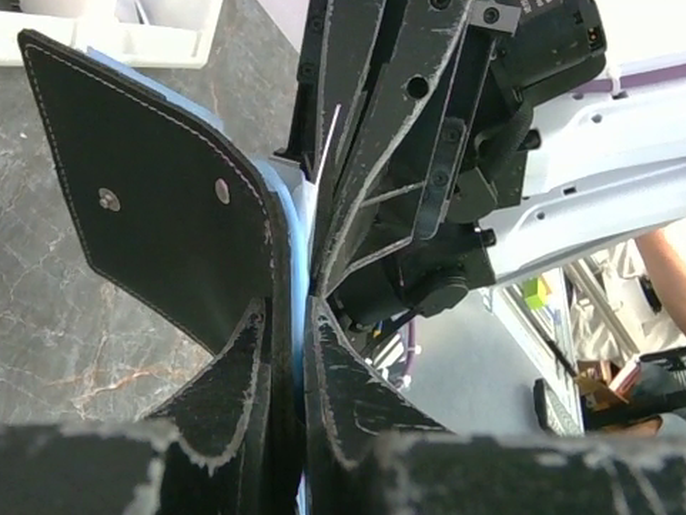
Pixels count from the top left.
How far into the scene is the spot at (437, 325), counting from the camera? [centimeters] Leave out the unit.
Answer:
69.9
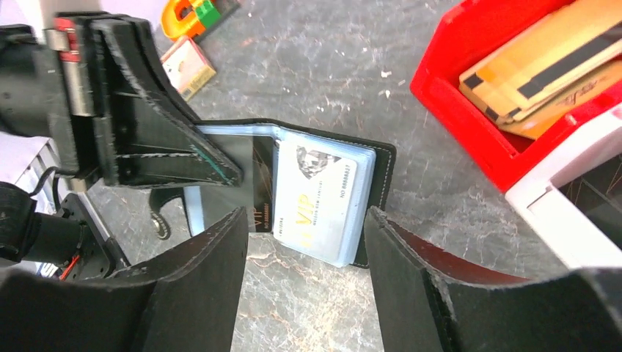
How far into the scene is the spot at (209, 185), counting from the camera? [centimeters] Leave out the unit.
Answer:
22.4
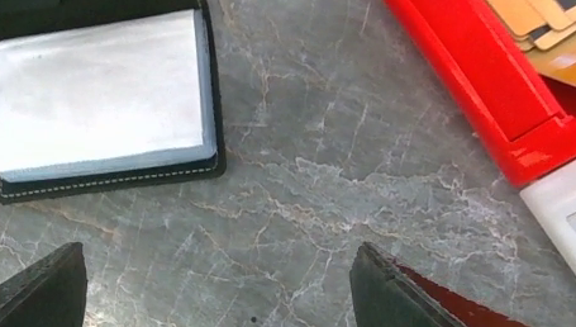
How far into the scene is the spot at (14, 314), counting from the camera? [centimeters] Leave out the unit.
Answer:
9.1
